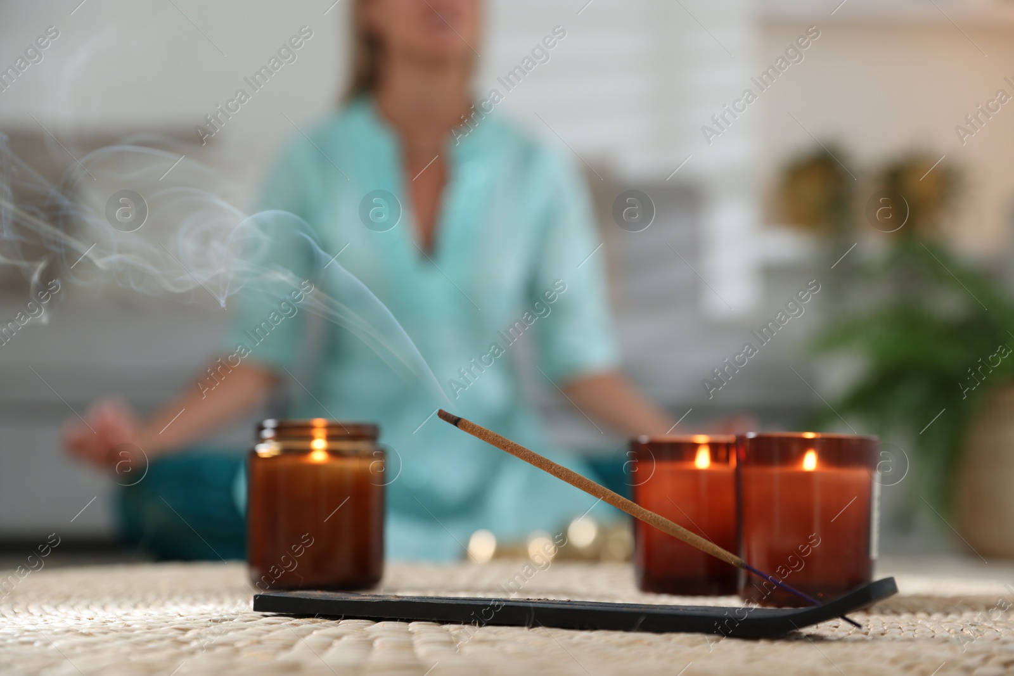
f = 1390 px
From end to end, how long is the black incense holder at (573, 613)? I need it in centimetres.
23.5
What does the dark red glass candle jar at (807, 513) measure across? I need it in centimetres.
5.8
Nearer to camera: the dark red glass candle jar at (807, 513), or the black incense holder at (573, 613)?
black incense holder
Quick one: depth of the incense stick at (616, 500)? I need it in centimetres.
55.1
